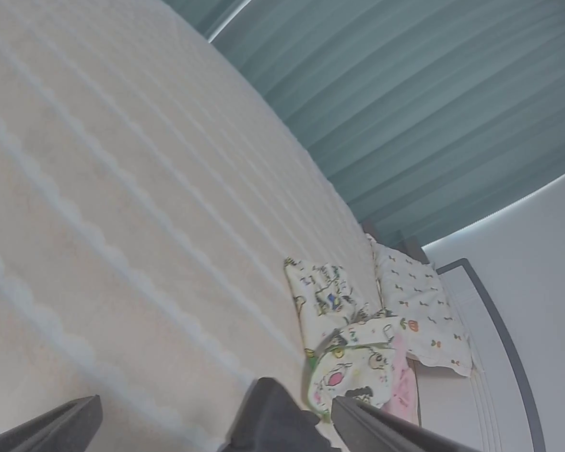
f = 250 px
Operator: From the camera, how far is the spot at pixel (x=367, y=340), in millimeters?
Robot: Depth: 349 mm.
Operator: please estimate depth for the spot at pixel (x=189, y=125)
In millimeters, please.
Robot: 396 mm, roughly.
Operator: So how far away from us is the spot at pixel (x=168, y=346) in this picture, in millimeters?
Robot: I'd estimate 169 mm.
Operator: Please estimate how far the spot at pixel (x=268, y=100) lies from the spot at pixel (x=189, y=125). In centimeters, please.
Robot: About 118.2 cm.
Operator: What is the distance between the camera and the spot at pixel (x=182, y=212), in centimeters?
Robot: 26.8 cm from the camera.
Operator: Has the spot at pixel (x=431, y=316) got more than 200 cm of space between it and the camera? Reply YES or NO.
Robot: NO
